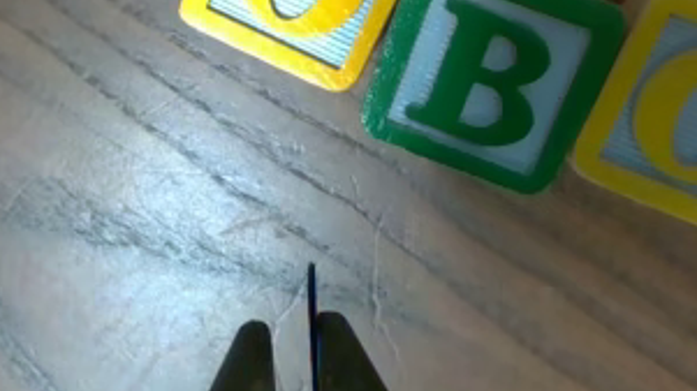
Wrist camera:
Please verify whether the lens is less than 80 mm from the point at (489, 329). Return a boolean.
False
The point at (598, 21) or the point at (52, 100): which one is farther away from the camera?
point at (52, 100)
Please tell me the depth of the point at (65, 128) as seen from the camera. (Unit: millimeters) Number only.
152
what depth is the point at (140, 241) at
(Unit: millimeters) Number only.
158
What's the camera's distance to the point at (128, 322)? (Unit: millimeters) Number only.
165
